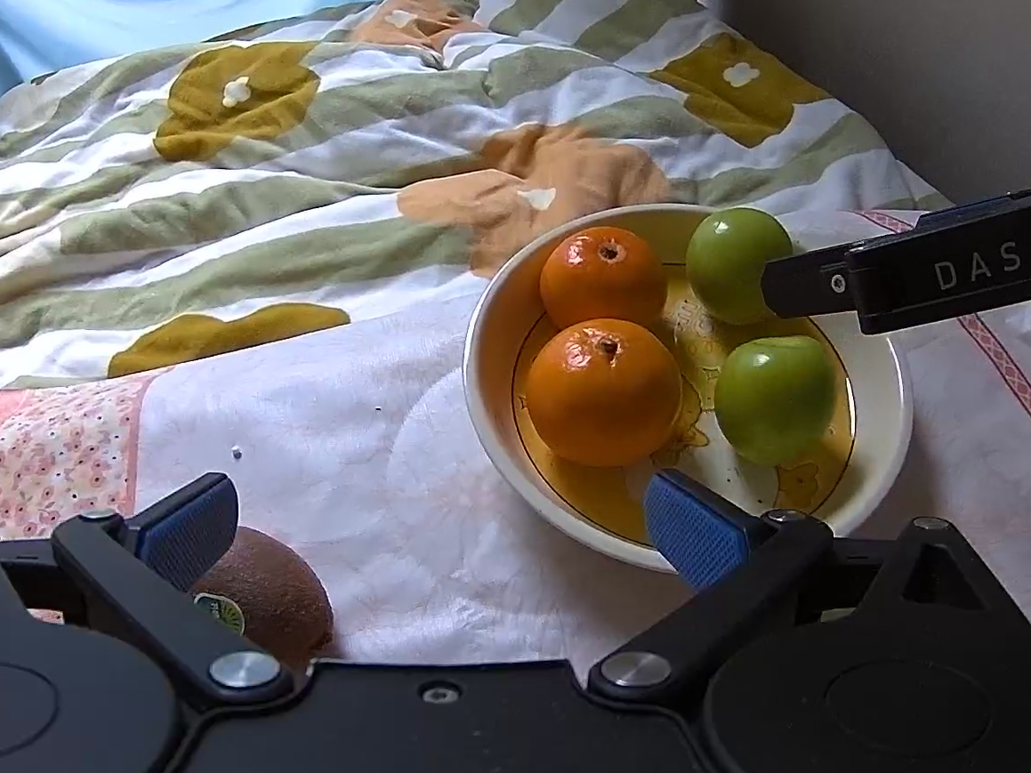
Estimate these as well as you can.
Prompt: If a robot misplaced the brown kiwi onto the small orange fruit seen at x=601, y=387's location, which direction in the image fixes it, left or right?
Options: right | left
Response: left

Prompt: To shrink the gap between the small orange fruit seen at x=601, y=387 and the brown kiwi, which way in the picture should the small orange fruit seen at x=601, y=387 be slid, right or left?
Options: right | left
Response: left

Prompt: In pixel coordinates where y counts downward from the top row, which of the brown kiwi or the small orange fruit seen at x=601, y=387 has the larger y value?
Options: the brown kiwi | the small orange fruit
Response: the brown kiwi

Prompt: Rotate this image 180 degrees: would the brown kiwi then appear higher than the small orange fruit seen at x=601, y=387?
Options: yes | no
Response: yes

